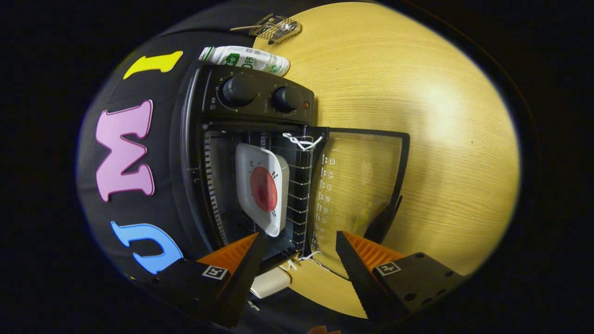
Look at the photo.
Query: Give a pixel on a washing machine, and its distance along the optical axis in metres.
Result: I can't see the washing machine here.
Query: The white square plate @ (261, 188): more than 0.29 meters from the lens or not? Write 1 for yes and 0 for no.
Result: 0
